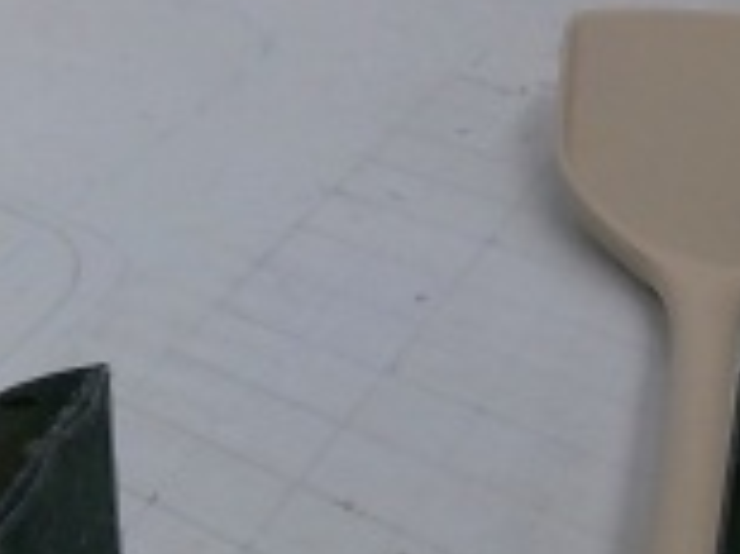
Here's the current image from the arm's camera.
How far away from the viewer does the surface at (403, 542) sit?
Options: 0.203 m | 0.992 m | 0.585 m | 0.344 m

0.203 m

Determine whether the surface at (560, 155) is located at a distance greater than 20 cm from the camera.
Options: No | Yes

Yes

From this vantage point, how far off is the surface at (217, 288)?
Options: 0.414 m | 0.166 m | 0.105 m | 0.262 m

0.262 m

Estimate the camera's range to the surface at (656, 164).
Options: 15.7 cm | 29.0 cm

29.0 cm

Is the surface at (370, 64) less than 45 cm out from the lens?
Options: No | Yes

Yes

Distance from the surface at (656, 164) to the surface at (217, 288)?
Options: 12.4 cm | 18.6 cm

12.4 cm

